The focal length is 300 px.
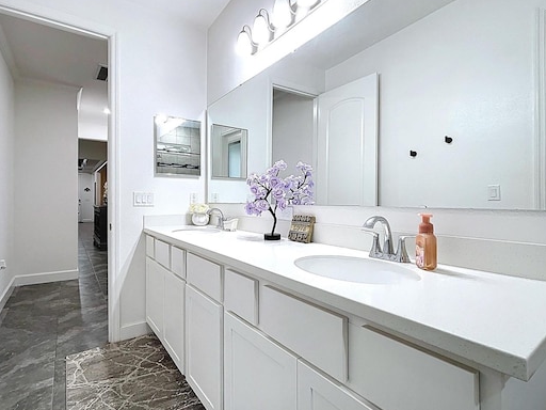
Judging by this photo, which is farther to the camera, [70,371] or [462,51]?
[70,371]

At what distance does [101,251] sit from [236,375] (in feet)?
18.1

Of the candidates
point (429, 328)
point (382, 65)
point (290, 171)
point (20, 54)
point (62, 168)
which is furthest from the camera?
point (62, 168)

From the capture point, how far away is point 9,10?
5.58 feet

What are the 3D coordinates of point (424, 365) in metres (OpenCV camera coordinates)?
(0.27, 0.29, 0.56)

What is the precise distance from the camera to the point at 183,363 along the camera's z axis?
5.04ft

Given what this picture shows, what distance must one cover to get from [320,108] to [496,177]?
0.82 metres

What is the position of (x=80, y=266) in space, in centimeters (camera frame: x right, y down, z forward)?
(-293, 93, 435)

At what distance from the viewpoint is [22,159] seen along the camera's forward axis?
3.29 meters

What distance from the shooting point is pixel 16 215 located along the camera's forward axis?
129 inches

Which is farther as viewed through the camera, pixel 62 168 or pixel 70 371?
pixel 62 168

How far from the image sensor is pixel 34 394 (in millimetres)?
1525

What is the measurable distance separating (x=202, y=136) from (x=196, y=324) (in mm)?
1640

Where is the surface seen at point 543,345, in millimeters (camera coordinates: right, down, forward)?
(415, 215, 495)

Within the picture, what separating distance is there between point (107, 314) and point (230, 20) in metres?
2.68

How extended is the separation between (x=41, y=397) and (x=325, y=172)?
6.15 feet

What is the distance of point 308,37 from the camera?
1560 millimetres

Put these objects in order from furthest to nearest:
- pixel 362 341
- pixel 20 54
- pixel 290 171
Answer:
pixel 20 54, pixel 290 171, pixel 362 341

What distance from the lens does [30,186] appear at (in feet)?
11.0

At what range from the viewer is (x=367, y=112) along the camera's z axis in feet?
4.24

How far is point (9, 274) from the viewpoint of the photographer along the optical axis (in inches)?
119

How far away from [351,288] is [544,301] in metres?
0.40

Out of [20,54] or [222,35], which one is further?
[20,54]
